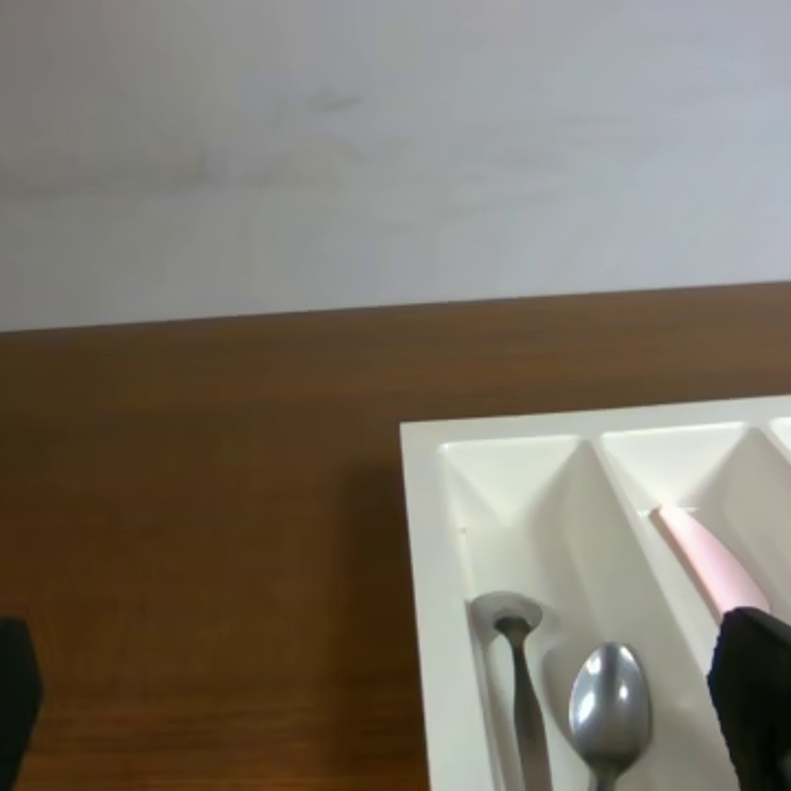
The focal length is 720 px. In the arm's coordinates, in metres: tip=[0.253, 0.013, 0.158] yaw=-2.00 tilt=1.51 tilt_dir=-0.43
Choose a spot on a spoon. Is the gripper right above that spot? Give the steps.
Spoon: at (609, 704)
Going straight down, the gripper lands: below the picture
Offset right in the picture ≈ 0.073 m
Offset up in the picture ≈ 0.100 m
Picture right, in the arm's axes = (cos(yaw), sin(yaw)) = (cos(-2.00), sin(-2.00)) = (-0.416, -0.909)
Picture up, in the arm's axes = (-sin(yaw), cos(yaw)) = (0.909, -0.416)
Move = offset right × picture right + offset up × picture up = 0.073 × (-0.416, -0.909) + 0.100 × (0.909, -0.416) = (0.061, -0.108) m
New position = tip + move = (0.253, 0.013) + (0.061, -0.108) = (0.314, -0.095) m
Length of the move = √(0.061² + (-0.108)²) = 0.124 m
Lined up (within 0.02 m)? 0.124 ≥ 0.02, so no
